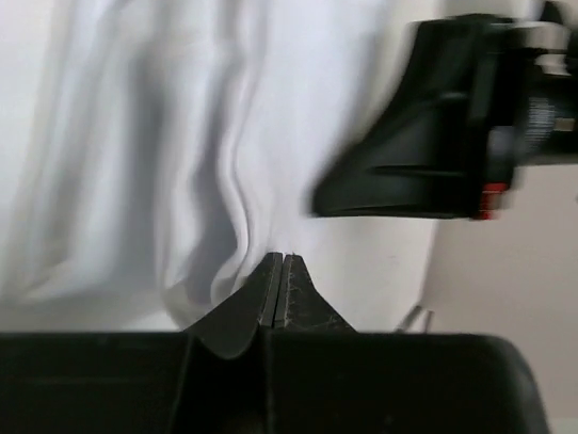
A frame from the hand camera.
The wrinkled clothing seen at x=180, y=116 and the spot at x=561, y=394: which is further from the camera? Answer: The spot at x=561, y=394 is more distant.
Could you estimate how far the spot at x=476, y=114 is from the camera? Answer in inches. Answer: It's 8.1in away.
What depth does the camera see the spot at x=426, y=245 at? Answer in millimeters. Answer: Somewhere near 655mm.
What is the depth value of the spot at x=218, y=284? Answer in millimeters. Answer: Close to 209mm.
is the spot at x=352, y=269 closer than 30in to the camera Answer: yes
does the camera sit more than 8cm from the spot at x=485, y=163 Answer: yes
